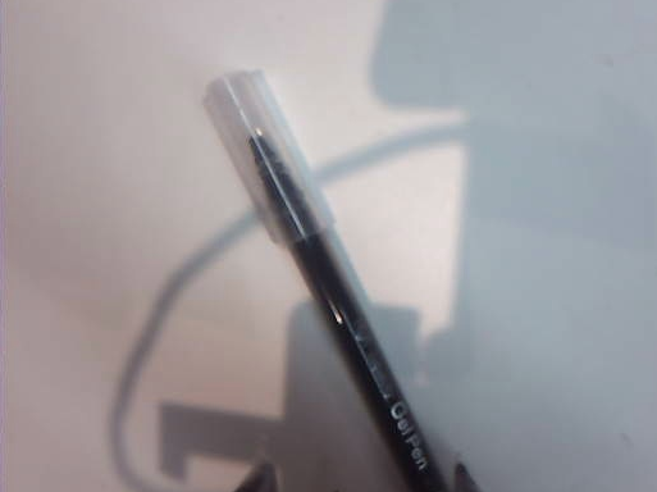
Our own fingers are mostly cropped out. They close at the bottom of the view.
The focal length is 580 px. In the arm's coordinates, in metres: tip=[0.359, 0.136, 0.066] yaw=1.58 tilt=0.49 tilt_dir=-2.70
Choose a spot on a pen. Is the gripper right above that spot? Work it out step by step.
Pen: at (293, 210)
Spot straight below the gripper: (404, 408)
Gap right in the image ≈ -0.025 m
Gap up in the image ≈ 0.041 m
Image right, in the arm's axes = (cos(yaw), sin(yaw)) = (cos(1.58), sin(1.58)) = (-0.009, 1.000)
Image up, in the arm's axes = (-sin(yaw), cos(yaw)) = (-1.000, -0.009)
Move = gap right × image right + gap up × image up = -0.025 × (-0.009, 1.000) + 0.041 × (-1.000, -0.009) = (-0.041, -0.025) m
New position = tip + move = (0.359, 0.136) + (-0.041, -0.025) = (0.318, 0.111) m
Distance to move = √((-0.041)² + (-0.025)²) = 0.048 m
Lined up (within 0.02 m)? 0.048 ≥ 0.02, so no
